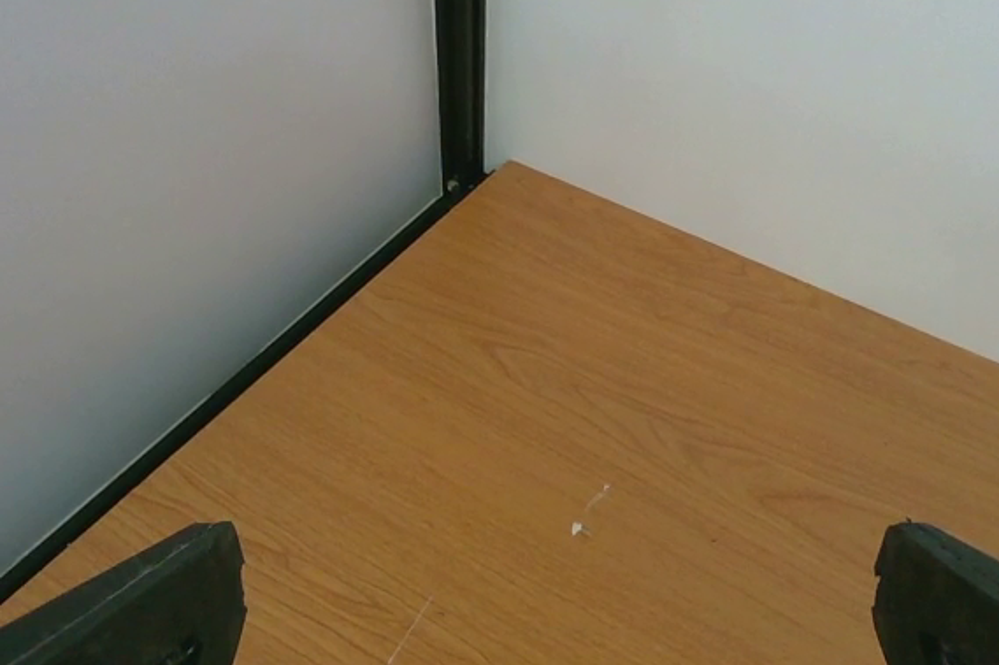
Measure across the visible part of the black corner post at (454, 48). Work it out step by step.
Physical size ~ 3.7 cm
Edges: (438, 48), (483, 48)
Size in the image = 483 - 438 = 45 px
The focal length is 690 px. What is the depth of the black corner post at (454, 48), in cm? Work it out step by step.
Depth = focal length * physical size / size in the image = 690 * 3.7 / 45 = 56.7 cm
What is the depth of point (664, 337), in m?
0.496
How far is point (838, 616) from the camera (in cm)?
36.8
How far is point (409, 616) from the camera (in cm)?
34.7
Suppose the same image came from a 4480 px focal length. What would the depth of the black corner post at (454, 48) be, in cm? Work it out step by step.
Depth = focal length * physical size / size in the image = 4480 * 3.7 / 45 = 368.4 cm
